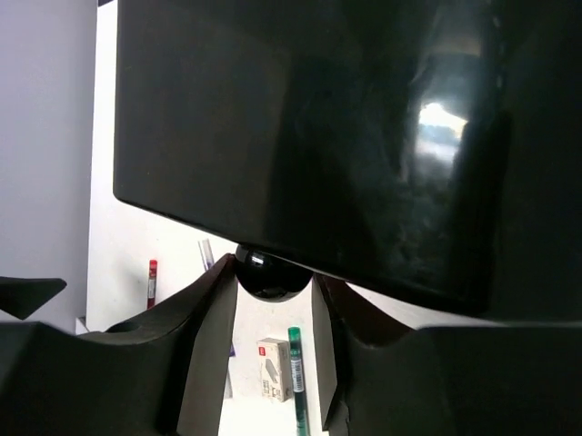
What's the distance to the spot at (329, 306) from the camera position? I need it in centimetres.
It's roughly 9 cm from the lens.

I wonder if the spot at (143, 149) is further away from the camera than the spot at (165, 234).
No

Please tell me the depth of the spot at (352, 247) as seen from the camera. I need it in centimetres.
Estimated at 8 cm.

